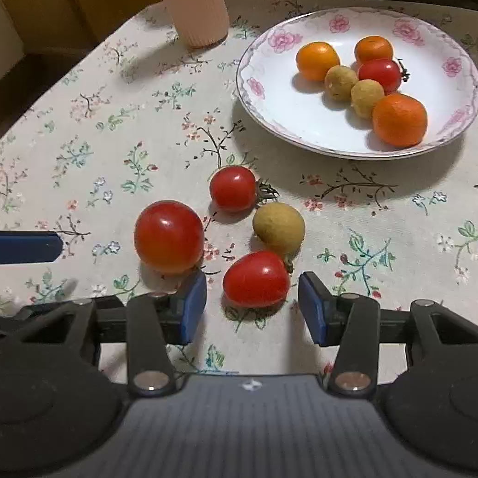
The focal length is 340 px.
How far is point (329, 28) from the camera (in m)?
0.28
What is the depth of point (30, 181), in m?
0.28
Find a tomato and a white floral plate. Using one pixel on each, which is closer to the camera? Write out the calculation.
Tomato: at (169, 233), depth ≈ 18.0 cm
White floral plate: at (292, 107), depth ≈ 25.1 cm
Compare the depths: 18.0 < 25.1
Answer: tomato
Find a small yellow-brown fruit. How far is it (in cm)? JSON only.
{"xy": [341, 78], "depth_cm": 22.9}
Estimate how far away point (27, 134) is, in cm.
31.7
